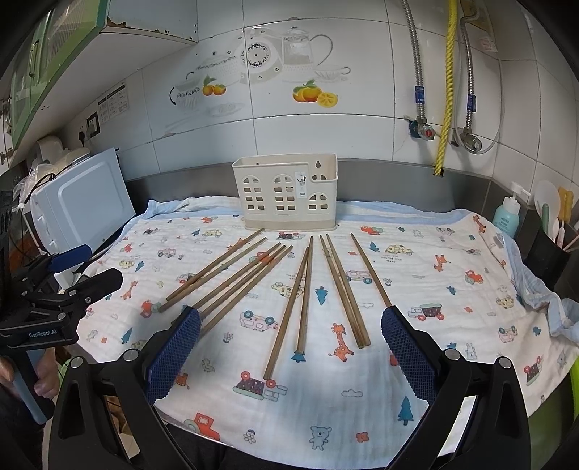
| the holder at (285, 192) depth from viewpoint | 16 inches |
| viewer distance to the surface at (363, 347) | 9 inches |
| closer: the surface at (239, 136) or the surface at (337, 299) | the surface at (337, 299) |
| the surface at (101, 244) depth value | 19 inches |
| the surface at (317, 381) depth from viewpoint | 8 inches |
| true distance the holder at (285, 192) to the surface at (317, 381) | 12 inches |
